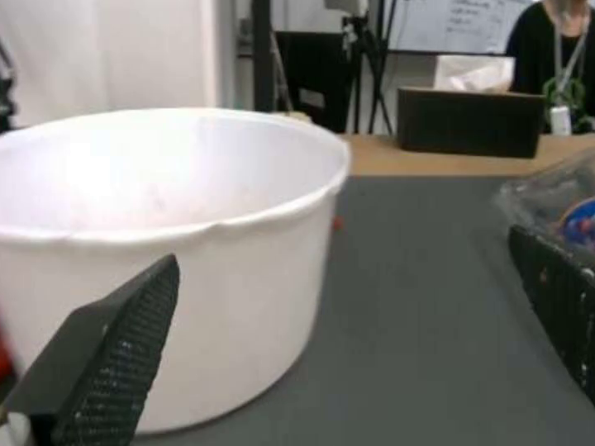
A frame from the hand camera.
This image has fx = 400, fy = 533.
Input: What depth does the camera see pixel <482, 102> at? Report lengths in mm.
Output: ~640 millimeters
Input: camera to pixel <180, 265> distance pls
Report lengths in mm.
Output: ~162 millimeters
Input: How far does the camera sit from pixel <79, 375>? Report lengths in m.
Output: ~0.074 meters
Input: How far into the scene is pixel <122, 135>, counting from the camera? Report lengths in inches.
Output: ~13.1 inches
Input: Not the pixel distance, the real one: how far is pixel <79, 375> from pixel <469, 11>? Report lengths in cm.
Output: ~279.9 centimeters
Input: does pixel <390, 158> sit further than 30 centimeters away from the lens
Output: yes
